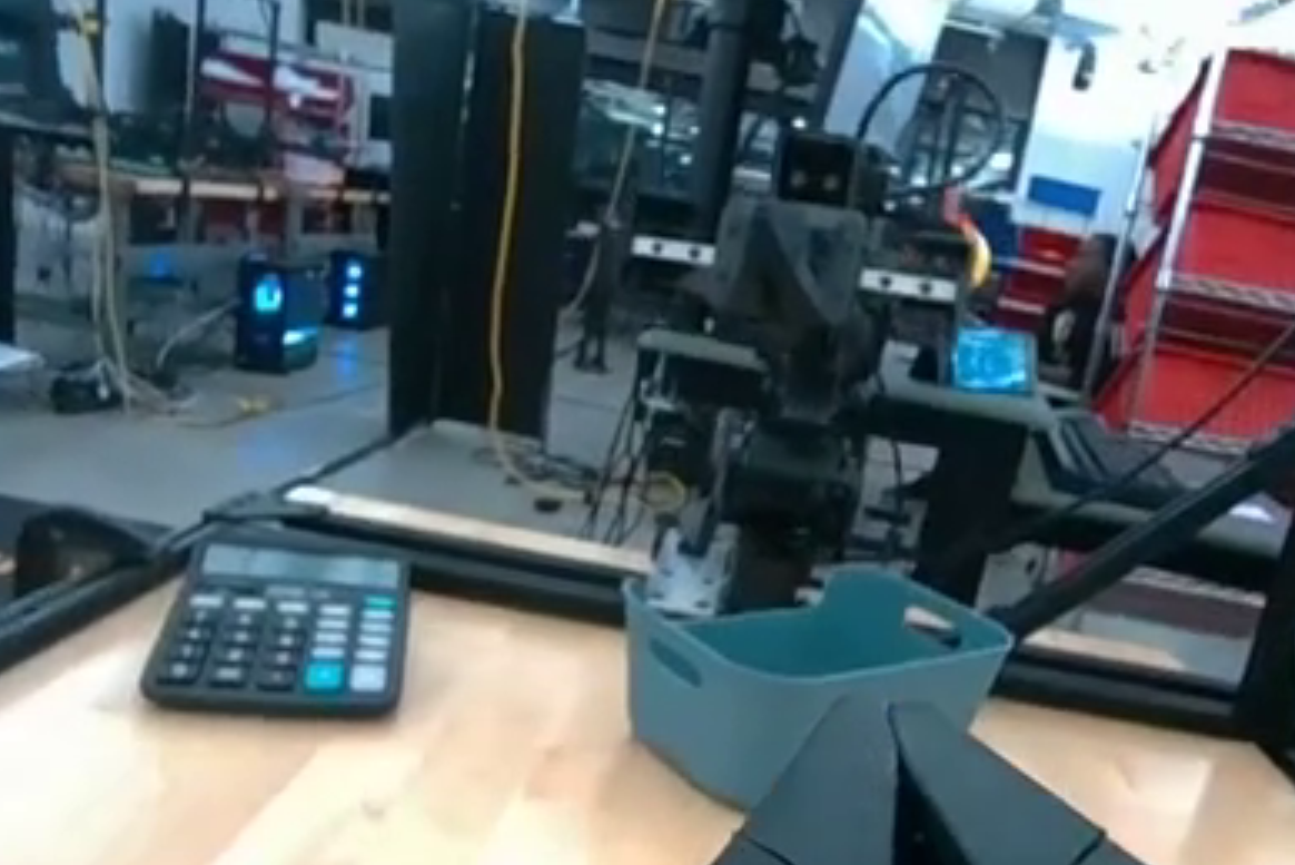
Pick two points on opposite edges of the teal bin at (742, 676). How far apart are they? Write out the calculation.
Physical size: about 20.0 cm
Edges: (628, 700), (994, 676)
Size in the image = sqrt((994 - 628)^2 + (700 - 676)^2) = 367 px
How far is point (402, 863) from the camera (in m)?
0.449
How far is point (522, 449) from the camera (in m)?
3.617
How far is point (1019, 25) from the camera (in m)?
4.357
